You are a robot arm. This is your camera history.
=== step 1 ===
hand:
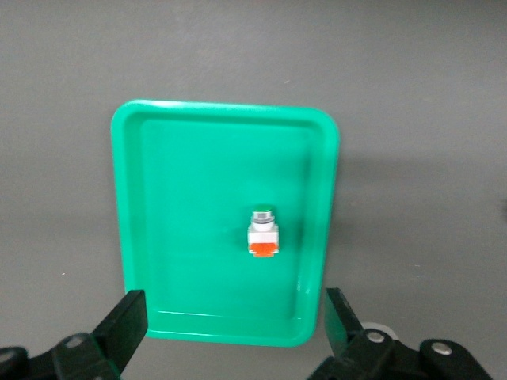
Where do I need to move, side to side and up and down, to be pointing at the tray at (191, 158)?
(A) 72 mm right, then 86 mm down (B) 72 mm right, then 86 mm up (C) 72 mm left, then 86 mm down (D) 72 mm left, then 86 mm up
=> D
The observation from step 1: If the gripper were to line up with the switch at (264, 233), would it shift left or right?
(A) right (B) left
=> A
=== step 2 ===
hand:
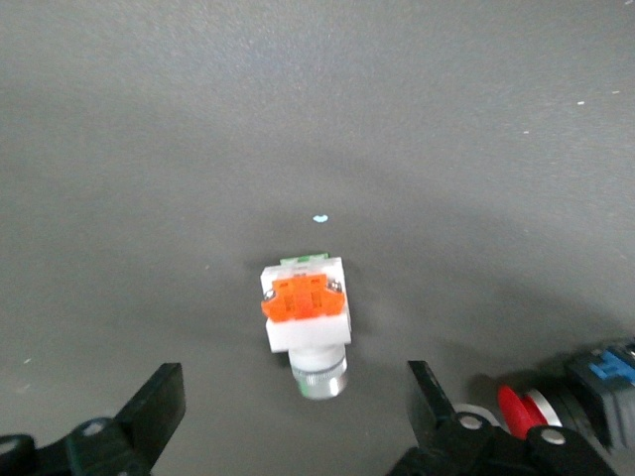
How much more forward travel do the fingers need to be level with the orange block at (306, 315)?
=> 8 mm
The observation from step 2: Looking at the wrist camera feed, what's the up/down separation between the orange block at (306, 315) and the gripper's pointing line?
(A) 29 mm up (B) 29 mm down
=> A
